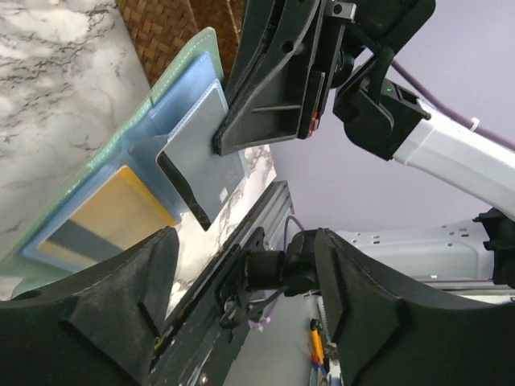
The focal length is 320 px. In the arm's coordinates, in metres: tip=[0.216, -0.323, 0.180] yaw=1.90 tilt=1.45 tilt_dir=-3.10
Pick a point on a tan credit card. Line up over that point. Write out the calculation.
Tan credit card: pixel (122, 213)
Going straight down, the gripper lands at: (20, 262)
Gap right in the picture ≈ -0.015 m, after correcting for the viewing angle (in raw pixels, the point is right of the landing spot)
Gap up in the picture ≈ 0.016 m
Picture right, in the arm's axes = (cos(yaw), sin(yaw)) = (cos(1.90), sin(1.90)) = (-0.323, 0.946)
Picture up, in the arm's axes = (-sin(yaw), cos(yaw)) = (-0.946, -0.323)
Move = gap right × picture right + gap up × picture up = -0.015 × (-0.323, 0.946) + 0.016 × (-0.946, -0.323) = (-0.010, -0.019) m
New position = tip + move = (0.216, -0.323) + (-0.010, -0.019) = (0.206, -0.342) m
Distance to move = √((-0.010)² + (-0.019)²) = 0.021 m
Lined up to begin with (within 0.02 m)? 0.021 ≥ 0.02, so no
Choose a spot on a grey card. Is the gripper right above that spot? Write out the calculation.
Grey card: pixel (204, 177)
Going straight down, the gripper lands at: (20, 262)
Gap right in the picture ≈ 0.014 m
Gap up in the picture ≈ 0.044 m
Picture right, in the arm's axes = (cos(yaw), sin(yaw)) = (cos(1.90), sin(1.90)) = (-0.323, 0.946)
Picture up, in the arm's axes = (-sin(yaw), cos(yaw)) = (-0.946, -0.323)
Move = gap right × picture right + gap up × picture up = 0.014 × (-0.323, 0.946) + 0.044 × (-0.946, -0.323) = (-0.046, -0.001) m
New position = tip + move = (0.216, -0.323) + (-0.046, -0.001) = (0.170, -0.324) m
Distance to move = √((-0.046)² + (-0.001)²) = 0.046 m
Lined up (within 0.02 m)? 0.046 ≥ 0.02, so no
